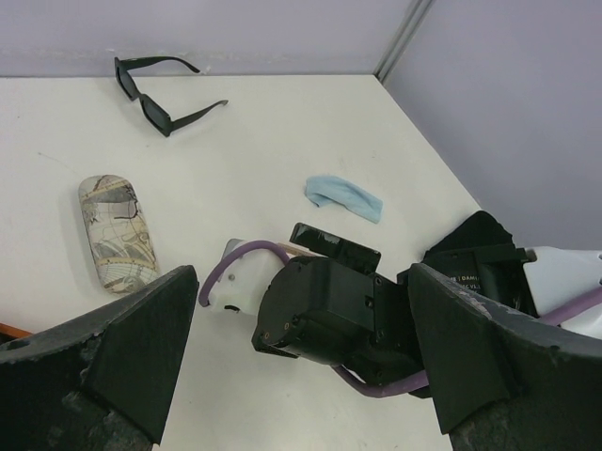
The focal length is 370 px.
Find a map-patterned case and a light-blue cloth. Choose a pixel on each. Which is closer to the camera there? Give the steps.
Map-patterned case: at (126, 265), depth ~ 39.1 cm
Light-blue cloth: at (324, 190), depth ~ 60.0 cm
Depths: 39.1 < 60.0
Answer: map-patterned case
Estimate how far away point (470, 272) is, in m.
0.221
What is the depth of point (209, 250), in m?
0.474
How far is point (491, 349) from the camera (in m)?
0.082
